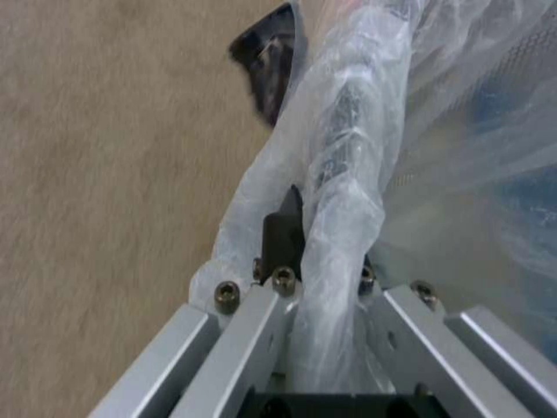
The range from the camera to the spot at pixel <148, 224> is 0.398 m.
Comparing the spot at pixel <235, 366> and the spot at pixel <163, 115>, the more distant object is the spot at pixel <163, 115>.
In this image, the spot at pixel <109, 38> is behind the spot at pixel <89, 290> by roughly 0.082 m.
Measured point to point, the spot at pixel <148, 224> and the spot at pixel <163, 115> are 0.137 m apart.
